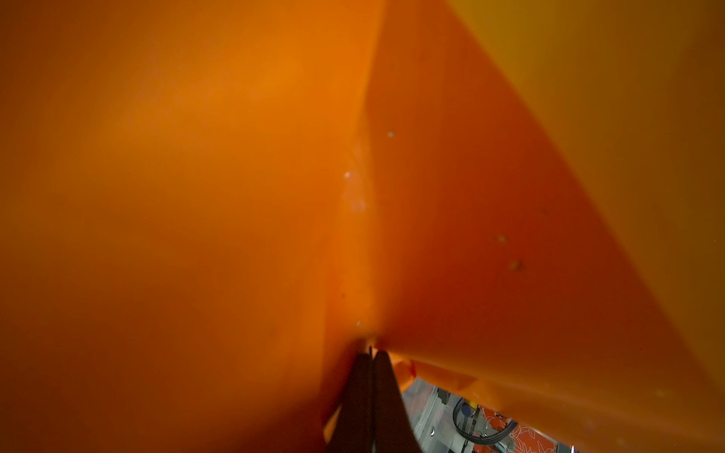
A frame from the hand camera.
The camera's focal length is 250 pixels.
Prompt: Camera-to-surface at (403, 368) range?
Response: approx. 113 millimetres

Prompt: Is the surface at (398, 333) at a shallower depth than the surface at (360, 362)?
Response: nope

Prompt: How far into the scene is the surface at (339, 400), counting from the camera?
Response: approx. 89 millimetres

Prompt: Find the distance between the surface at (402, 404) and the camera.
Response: approx. 70 millimetres

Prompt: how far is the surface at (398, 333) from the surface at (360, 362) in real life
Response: approx. 28 millimetres

